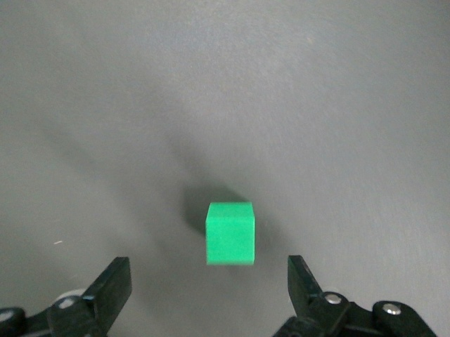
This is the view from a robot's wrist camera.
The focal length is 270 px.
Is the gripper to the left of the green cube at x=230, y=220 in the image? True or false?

True

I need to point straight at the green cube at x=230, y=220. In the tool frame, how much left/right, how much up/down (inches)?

Move the gripper 0.5 in right and 1.0 in up.

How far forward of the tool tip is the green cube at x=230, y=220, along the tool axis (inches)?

1.0 in in the pointing direction.

